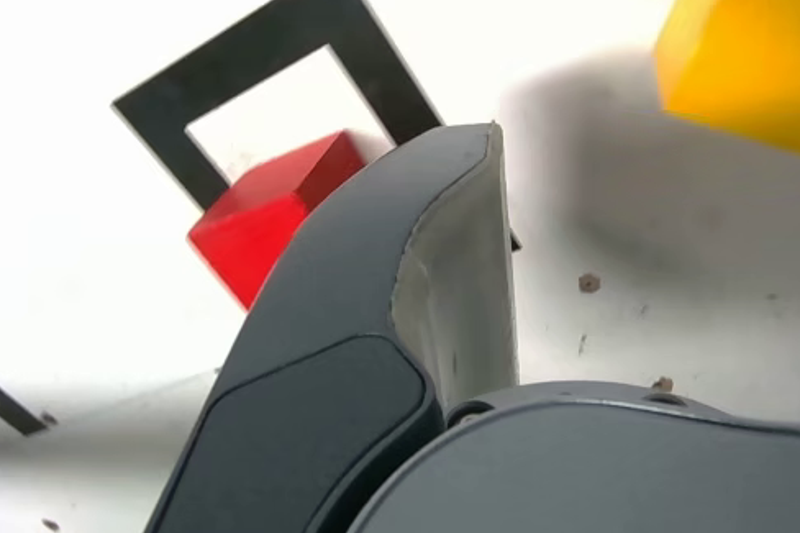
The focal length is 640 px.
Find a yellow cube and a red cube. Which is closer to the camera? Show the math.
Yellow cube: at (789, 28), depth ≈ 12.9 cm
Red cube: at (243, 233), depth ≈ 17.7 cm
Depths: 12.9 < 17.7
Answer: yellow cube
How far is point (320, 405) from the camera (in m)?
0.068
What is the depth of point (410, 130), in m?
0.200
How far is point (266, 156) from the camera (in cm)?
21.2
